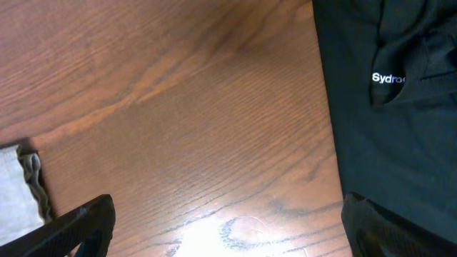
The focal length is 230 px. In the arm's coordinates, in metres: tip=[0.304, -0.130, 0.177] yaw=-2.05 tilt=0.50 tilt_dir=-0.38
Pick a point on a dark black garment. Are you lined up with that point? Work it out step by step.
Dark black garment: pixel (388, 38)
Going straight down, the gripper lands at: (235, 167)
Error right in the image ~ 0.173 m
Error up in the image ~ 0.147 m
Image right, in the arm's axes = (cos(yaw), sin(yaw)) = (cos(-2.05), sin(-2.05)) = (-0.461, -0.887)
Image up, in the arm's axes = (-sin(yaw), cos(yaw)) = (0.887, -0.461)
Move = error right * image right + error up * image up = 0.173 * (-0.461, -0.887) + 0.147 * (0.887, -0.461) = (0.051, -0.221) m
Target = tip + move = (0.304, -0.130) + (0.051, -0.221) = (0.355, -0.351) m
Length of the move = sqrt(0.051**2 + (-0.221)**2) = 0.227 m
Lined up (within 0.02 m)? 0.227 >= 0.02, so no
